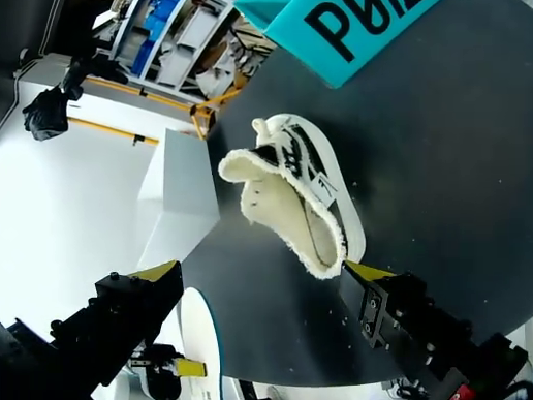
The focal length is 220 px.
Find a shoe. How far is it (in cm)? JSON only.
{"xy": [310, 201], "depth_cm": 22.2}
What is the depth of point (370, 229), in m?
0.235
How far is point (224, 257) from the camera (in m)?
0.461
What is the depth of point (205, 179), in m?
0.554
